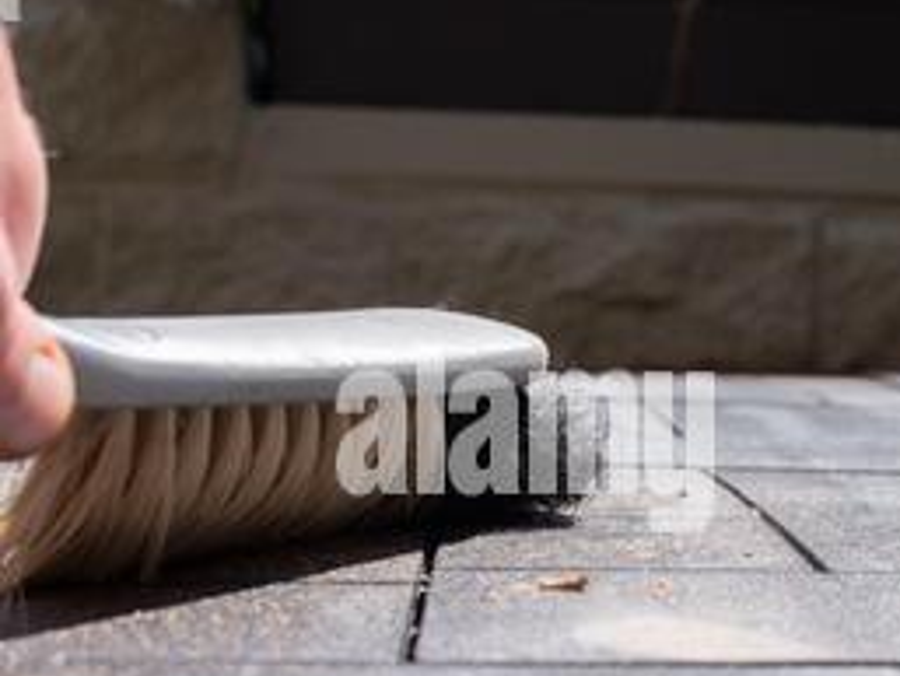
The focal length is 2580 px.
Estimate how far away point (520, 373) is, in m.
0.881
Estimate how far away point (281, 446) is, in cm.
83.9
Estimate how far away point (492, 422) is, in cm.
88.6
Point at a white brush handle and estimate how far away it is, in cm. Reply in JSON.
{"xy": [281, 355], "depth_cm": 82.6}
